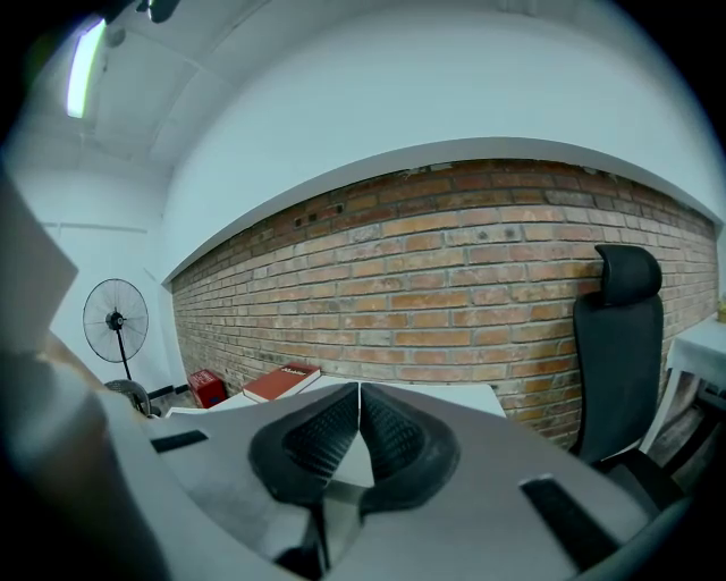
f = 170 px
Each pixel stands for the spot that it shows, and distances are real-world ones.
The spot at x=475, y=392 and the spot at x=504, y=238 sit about 17.2 inches from each other.
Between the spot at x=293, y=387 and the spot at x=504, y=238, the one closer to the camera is the spot at x=504, y=238.
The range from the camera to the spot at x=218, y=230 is 25.5 inches.
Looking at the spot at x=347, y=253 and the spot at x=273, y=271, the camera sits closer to the spot at x=347, y=253.
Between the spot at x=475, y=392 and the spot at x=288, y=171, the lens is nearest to the spot at x=475, y=392.
